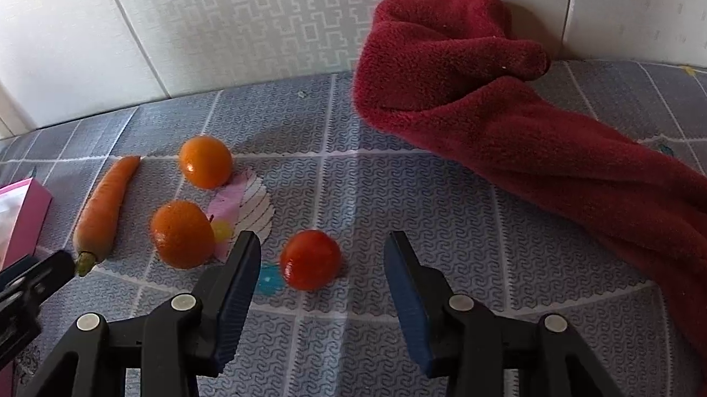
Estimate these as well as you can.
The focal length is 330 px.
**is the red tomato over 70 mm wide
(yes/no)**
No.

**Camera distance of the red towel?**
160 mm or so.

